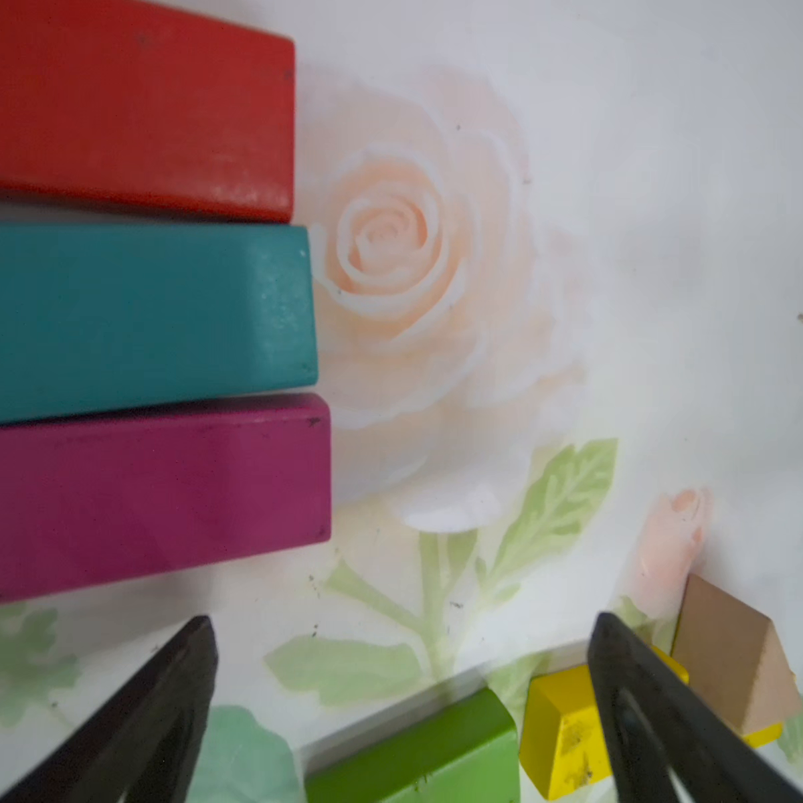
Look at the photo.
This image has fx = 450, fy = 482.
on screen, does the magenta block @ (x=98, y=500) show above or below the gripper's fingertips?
The magenta block @ (x=98, y=500) appears above the gripper's fingertips in the image.

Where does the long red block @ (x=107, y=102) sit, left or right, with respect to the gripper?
I'm going with left.

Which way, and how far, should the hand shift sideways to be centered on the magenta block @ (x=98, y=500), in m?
Looks like 0.055 m left.

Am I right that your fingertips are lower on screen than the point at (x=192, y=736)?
No.

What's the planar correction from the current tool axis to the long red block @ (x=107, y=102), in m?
Move 0.049 m left and 0.094 m up.

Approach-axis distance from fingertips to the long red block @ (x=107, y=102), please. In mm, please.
About 23 mm, forward only.

